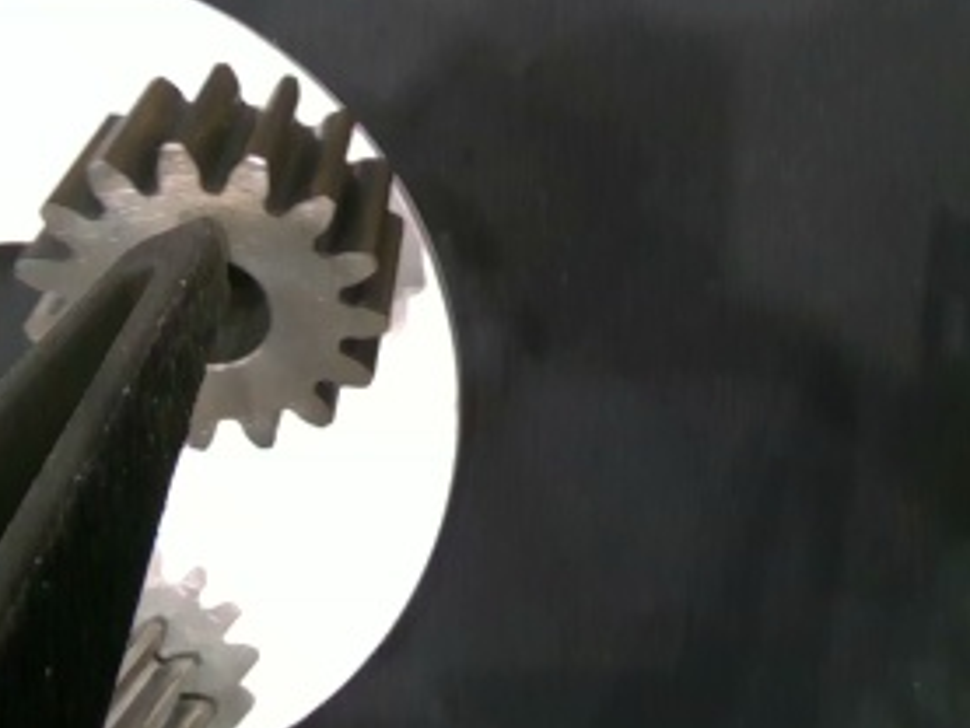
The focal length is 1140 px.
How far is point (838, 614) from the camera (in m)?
0.20
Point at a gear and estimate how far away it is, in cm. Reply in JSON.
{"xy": [211, 159], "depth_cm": 12.3}
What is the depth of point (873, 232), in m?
0.18
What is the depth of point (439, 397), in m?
0.18
